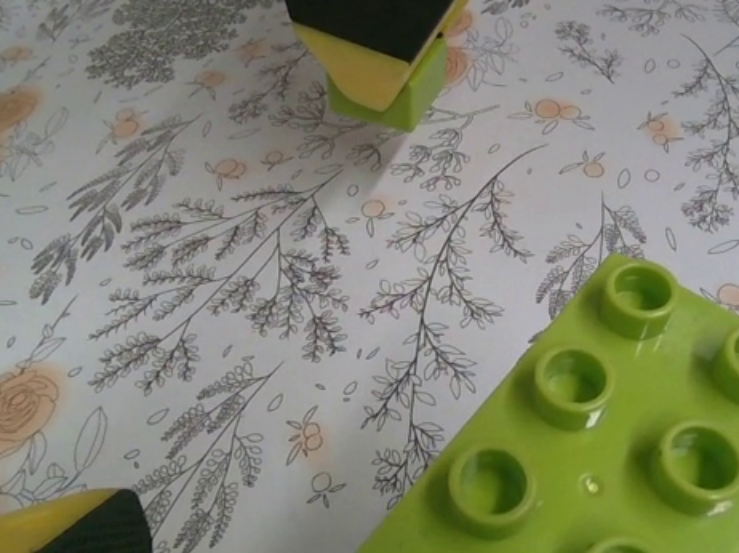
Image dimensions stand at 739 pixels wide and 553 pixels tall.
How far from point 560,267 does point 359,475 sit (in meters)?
0.100

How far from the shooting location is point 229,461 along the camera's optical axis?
0.615ft

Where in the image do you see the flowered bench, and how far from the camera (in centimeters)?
[197, 272], 23.5 centimeters

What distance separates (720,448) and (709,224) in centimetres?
18.1

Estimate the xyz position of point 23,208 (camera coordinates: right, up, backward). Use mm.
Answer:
(-142, 28, -270)

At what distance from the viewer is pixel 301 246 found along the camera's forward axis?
0.237 metres

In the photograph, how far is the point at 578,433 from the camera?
0.070m

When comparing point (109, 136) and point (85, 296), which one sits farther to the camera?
point (109, 136)

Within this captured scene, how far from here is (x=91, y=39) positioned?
13.79 inches

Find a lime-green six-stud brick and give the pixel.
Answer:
(583, 504)

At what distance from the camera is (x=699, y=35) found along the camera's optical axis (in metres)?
0.292

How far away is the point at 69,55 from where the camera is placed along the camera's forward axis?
0.342 meters

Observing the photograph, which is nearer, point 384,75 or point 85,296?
point 384,75

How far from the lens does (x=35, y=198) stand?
272 millimetres

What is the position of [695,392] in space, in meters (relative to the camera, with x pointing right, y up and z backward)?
(0.039, -0.014, -0.072)

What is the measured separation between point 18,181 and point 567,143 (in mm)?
235

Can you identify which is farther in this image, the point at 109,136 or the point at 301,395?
the point at 109,136

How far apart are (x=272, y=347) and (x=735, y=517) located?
0.539 feet

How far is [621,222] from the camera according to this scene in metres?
0.225
